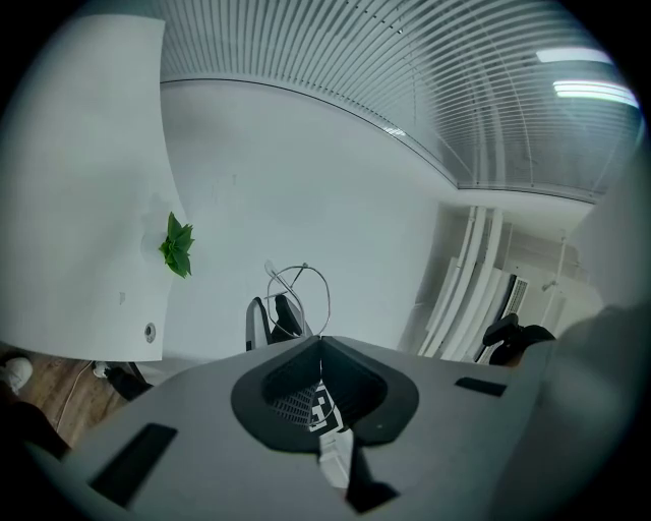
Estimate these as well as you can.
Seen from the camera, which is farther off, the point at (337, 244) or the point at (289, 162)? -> The point at (337, 244).
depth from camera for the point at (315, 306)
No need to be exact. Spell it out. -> Eighty-five centimetres.
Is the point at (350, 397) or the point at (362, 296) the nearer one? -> The point at (350, 397).
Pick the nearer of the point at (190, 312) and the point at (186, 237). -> The point at (186, 237).
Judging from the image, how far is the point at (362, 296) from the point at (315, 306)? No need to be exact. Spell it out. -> Thirty-two centimetres.
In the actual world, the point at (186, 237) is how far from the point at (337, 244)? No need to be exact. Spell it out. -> Sixty-five centimetres.
